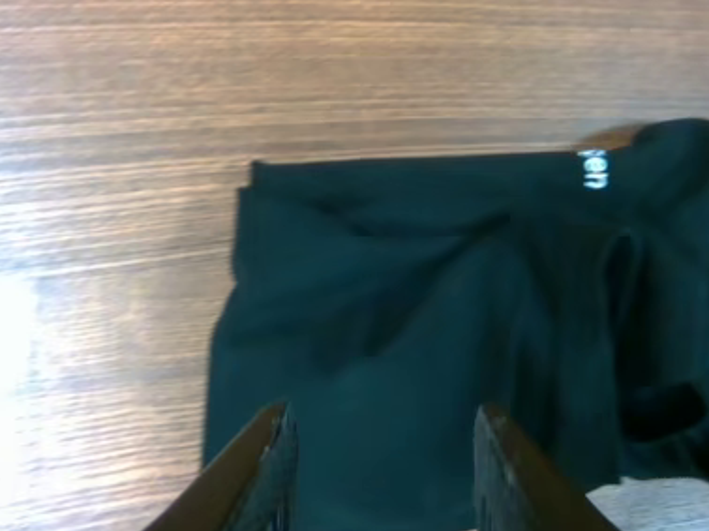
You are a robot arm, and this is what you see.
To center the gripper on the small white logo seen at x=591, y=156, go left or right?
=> right
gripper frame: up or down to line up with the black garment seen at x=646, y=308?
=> down
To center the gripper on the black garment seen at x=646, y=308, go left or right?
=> right
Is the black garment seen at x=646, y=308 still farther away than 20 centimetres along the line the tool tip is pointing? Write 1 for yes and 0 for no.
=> 0
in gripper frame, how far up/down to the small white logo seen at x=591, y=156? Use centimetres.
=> 3.3 centimetres down
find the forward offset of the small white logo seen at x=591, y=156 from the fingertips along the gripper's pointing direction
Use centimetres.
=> roughly 21.0 centimetres
